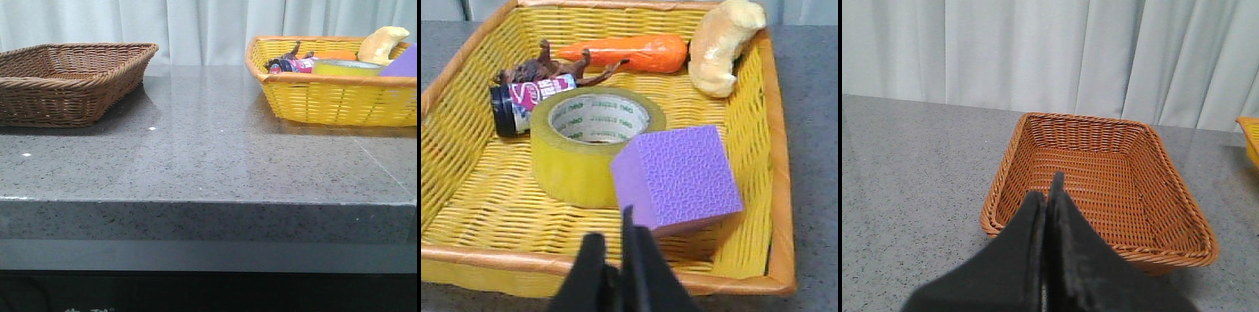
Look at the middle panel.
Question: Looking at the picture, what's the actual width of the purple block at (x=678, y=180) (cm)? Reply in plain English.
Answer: The span of the purple block at (x=678, y=180) from edge to edge is 8.2cm.

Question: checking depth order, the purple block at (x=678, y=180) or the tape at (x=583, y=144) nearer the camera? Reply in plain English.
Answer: The nearer to the camera, of the purple block at (x=678, y=180) and the tape at (x=583, y=144), is the purple block.

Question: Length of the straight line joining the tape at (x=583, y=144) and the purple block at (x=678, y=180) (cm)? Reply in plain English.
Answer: The distance separating the tape at (x=583, y=144) and the purple block at (x=678, y=180) is roughly 9.3cm.

